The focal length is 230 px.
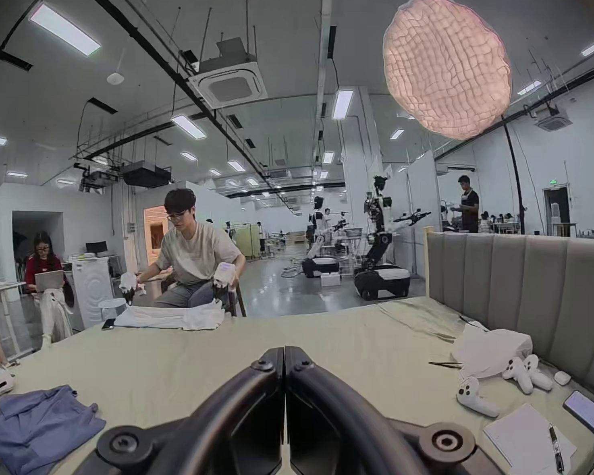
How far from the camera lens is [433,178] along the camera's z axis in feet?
8.106

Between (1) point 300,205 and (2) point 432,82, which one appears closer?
(2) point 432,82

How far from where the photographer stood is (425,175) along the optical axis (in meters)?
2.696

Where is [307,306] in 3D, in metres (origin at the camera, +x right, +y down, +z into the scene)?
(0.130, 0.849, 2.742)

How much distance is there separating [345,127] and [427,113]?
5.592 metres

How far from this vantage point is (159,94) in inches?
181.97

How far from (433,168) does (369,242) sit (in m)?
1.263

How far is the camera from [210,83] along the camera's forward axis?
9.235 ft

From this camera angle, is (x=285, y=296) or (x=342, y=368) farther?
(x=285, y=296)

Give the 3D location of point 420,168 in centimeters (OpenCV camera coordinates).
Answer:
(171.7, -97.8, 281.9)

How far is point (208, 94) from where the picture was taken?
310.5 cm

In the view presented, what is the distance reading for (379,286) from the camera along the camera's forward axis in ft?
8.401

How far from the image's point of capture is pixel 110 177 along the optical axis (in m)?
5.949

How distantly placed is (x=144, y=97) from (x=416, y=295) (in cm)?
748.1

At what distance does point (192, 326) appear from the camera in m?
1.010

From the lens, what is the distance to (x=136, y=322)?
1.054 metres

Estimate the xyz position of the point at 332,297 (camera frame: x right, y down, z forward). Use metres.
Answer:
(0.472, 0.798, 2.946)

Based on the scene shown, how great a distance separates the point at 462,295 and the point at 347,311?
1.880ft

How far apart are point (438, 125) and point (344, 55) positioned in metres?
4.963

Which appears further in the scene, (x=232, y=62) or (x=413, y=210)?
(x=413, y=210)

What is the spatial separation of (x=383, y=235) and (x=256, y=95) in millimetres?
3030

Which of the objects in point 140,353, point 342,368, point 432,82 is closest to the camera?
point 342,368

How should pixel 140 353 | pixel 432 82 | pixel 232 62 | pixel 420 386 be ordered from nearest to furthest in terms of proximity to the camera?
1. pixel 420 386
2. pixel 140 353
3. pixel 432 82
4. pixel 232 62
